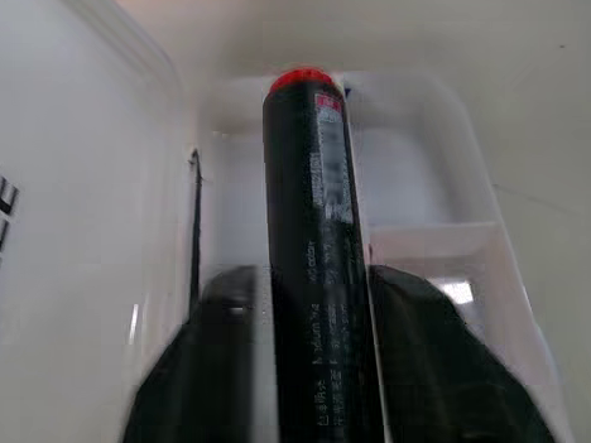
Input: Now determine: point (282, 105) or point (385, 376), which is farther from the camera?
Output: Point (282, 105)
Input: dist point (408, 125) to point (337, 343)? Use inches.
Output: 4.5 inches
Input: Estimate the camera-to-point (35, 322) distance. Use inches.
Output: 3.7 inches
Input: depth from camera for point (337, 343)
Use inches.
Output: 3.3 inches
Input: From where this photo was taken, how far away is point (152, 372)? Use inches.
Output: 2.7 inches
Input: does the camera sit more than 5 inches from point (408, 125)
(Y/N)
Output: Y
